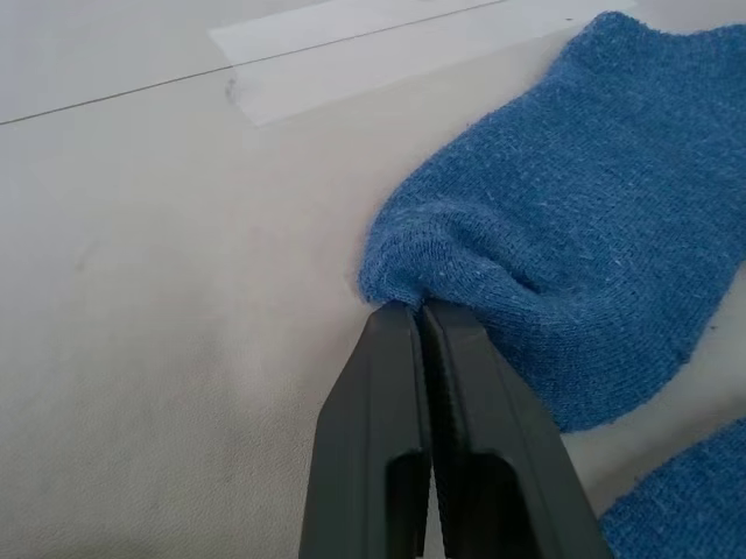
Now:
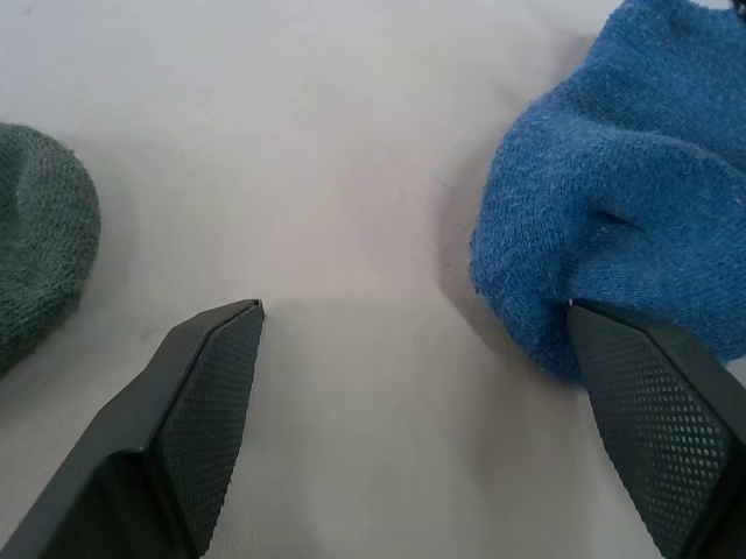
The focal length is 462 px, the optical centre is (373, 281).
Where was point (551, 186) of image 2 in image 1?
moved
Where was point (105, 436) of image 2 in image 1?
on the gripper
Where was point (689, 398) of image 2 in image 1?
on the gripper
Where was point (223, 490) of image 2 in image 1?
on the gripper
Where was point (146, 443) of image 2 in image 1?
on the gripper
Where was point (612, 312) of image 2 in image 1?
on the gripper
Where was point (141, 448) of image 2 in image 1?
on the gripper
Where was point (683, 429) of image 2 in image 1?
on the gripper
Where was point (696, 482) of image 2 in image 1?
on the gripper
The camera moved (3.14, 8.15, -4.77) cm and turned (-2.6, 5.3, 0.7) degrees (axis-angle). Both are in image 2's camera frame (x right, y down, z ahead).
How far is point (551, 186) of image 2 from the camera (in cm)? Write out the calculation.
In image 1: it moved, so can't triangulate
Depth ≈ 9.8 cm
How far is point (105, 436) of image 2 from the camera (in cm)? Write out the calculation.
In image 1: it moves with the camera, so can't triangulate
Depth ≈ 5.8 cm
